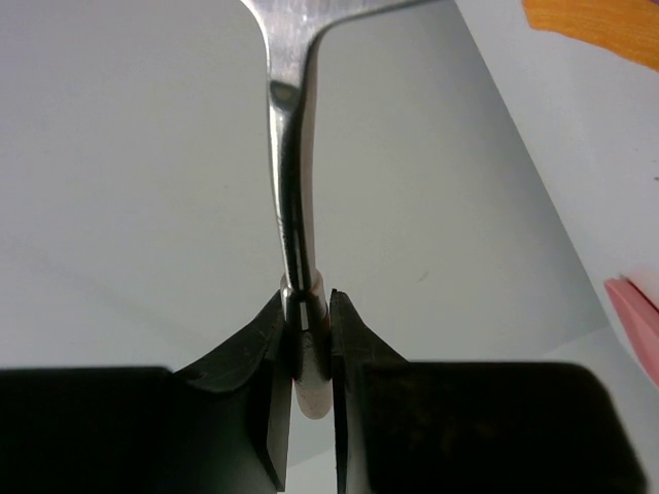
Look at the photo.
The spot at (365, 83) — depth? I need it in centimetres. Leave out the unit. 40.4
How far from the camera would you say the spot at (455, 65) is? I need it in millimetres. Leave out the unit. 401
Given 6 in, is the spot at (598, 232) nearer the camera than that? No.
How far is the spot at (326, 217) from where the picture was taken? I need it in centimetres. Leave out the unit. 50.9
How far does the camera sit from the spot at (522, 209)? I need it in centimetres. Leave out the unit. 54.1
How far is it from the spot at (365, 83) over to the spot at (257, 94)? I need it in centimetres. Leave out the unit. 10.7
